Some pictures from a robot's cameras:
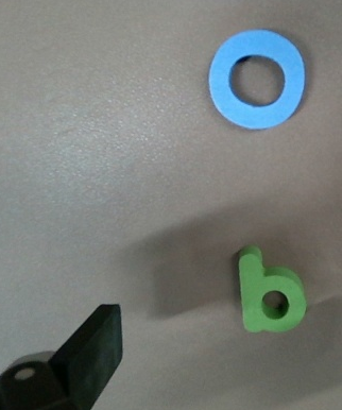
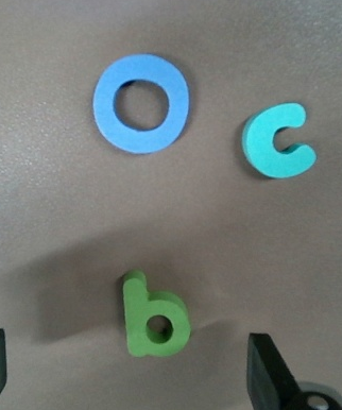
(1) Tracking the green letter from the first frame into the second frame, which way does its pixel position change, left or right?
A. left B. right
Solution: A.
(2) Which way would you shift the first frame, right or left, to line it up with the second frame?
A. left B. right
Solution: A.
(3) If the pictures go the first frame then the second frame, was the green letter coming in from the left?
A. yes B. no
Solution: B.
